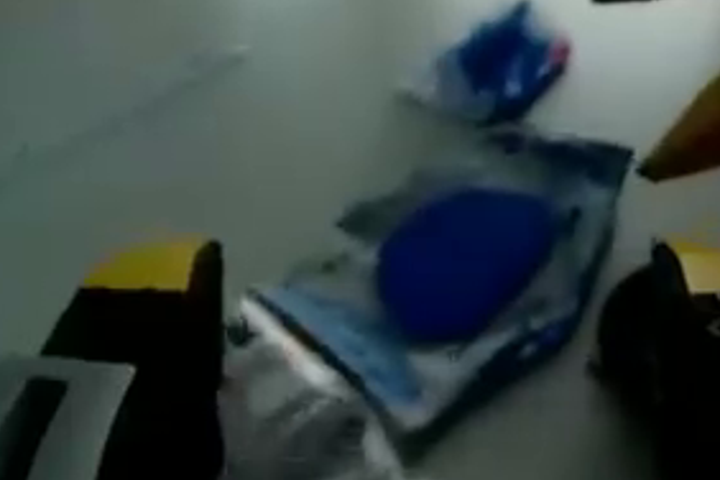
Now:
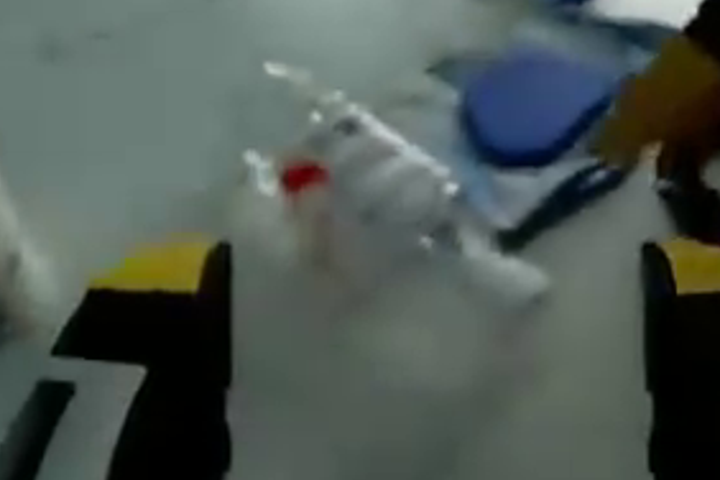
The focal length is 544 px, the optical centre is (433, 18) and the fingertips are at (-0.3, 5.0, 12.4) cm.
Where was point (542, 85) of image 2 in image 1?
[467, 235]
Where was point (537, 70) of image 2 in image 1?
[462, 215]
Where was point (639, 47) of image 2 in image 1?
[581, 174]
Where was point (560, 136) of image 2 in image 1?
[488, 300]
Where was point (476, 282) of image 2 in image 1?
out of view
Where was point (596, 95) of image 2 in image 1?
[530, 241]
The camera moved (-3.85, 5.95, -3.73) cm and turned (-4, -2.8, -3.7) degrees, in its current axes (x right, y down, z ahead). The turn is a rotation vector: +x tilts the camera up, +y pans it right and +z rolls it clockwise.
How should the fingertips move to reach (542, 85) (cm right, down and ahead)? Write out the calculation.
Same point in image 1: (467, 235)
Lens distortion: too large to triangulate
Estimated depth ≈ 31.6 cm
Right of the camera = (x - centre x) × depth / focal length = (542 - 433) × 31.6 / 544 = 6.3 cm
Down from the camera = (y - centre y) × depth / focal length = (85 - 18) × 31.6 / 544 = 3.9 cm
From the fingertips = (right, down, depth) - fingertips = (6.3, 3.9, 31.6) - (-0.3, 5.0, 12.4) = (6.6, -1.1, 19.2) cm
Would closing now pinch that exact spot? no
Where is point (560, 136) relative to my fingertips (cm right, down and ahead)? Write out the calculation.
Same point in image 1: (488, 300)
Lens distortion: too large to triangulate
Estimated depth ≈ 27.7 cm
Right of the camera ≈ 6.7 cm
Down from the camera ≈ 6.2 cm
From the fingertips = (right, down, depth) - fingertips = (6.7, 6.2, 27.7) - (-0.3, 5.0, 12.4) = (7.0, 1.2, 15.3) cm
Would closing now pinch that exact spot? no
